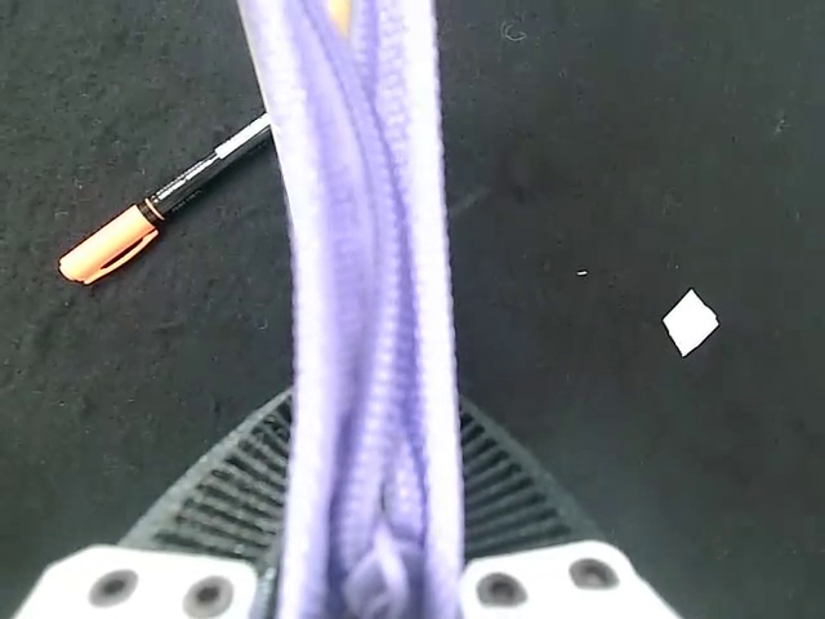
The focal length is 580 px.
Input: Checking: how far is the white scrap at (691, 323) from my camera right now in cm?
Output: 26.4
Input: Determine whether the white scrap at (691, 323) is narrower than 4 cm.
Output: yes
